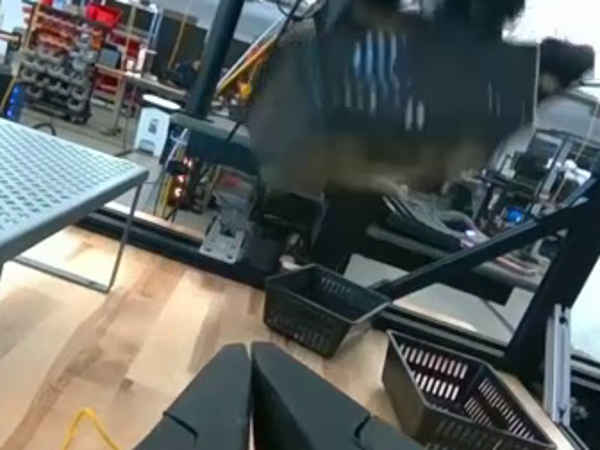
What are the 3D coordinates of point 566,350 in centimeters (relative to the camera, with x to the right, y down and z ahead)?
(31.5, 15.3, 74.8)

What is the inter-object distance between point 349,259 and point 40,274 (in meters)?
0.714

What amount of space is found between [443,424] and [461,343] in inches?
12.71

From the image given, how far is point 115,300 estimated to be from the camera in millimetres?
561

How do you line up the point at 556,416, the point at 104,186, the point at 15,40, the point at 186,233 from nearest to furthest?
1. the point at 104,186
2. the point at 556,416
3. the point at 186,233
4. the point at 15,40

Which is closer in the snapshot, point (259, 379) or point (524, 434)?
point (259, 379)

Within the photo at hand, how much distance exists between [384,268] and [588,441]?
471mm

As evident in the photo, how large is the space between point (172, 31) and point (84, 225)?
10.834ft

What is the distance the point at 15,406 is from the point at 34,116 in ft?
12.806

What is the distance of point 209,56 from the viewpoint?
3.821ft

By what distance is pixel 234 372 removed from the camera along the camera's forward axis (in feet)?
0.290

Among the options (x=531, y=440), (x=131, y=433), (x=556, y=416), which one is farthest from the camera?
(x=556, y=416)

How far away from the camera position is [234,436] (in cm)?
6.7

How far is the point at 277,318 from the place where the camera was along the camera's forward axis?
2.102ft

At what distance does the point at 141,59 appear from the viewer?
377.1cm

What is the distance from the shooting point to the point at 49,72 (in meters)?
3.745

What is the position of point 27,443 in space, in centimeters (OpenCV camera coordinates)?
(-16.5, 13.3, 32.2)

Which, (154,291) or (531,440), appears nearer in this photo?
(531,440)

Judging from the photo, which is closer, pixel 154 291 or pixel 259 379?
pixel 259 379

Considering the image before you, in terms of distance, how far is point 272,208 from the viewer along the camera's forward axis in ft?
2.462

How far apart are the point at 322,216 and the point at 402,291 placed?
397 millimetres

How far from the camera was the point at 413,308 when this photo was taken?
86.5 cm

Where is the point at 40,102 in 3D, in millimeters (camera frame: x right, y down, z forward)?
(-1776, -846, 3779)
